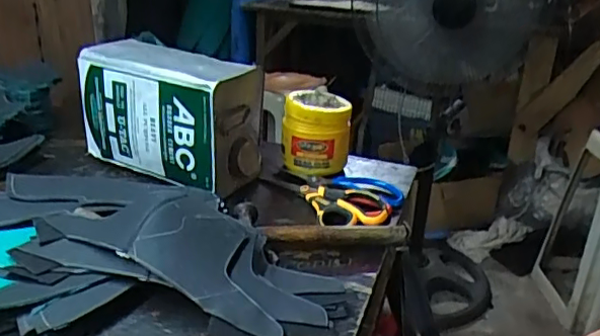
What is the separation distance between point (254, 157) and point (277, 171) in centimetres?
4.8

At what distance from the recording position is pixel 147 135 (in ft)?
2.378

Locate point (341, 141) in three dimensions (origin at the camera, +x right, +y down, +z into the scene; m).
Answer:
(0.054, -0.036, 0.752)

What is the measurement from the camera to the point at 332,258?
593 millimetres

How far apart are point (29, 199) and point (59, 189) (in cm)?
3.7

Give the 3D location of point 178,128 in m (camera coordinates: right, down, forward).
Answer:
(-0.147, -0.049, 0.690)

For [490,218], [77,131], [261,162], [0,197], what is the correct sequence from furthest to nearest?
[490,218], [77,131], [261,162], [0,197]

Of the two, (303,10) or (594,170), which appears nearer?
(594,170)

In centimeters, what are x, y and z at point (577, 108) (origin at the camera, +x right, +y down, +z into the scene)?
(85.1, -18.2, 174.1)

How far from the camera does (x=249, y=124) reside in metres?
0.749

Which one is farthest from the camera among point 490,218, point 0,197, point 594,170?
point 490,218

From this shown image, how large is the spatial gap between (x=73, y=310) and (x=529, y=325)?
57.31 inches

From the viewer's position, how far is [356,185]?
731mm

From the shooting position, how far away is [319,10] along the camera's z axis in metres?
2.004

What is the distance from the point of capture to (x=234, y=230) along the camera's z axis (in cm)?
54.3

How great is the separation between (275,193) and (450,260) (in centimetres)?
123.6

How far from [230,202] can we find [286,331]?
0.791 feet

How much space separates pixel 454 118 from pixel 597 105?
1.840ft

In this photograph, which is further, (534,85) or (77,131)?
(534,85)

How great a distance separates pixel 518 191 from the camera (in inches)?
74.95

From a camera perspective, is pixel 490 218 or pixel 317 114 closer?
pixel 317 114

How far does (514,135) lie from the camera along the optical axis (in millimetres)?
1911

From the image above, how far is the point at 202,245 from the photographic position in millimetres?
522
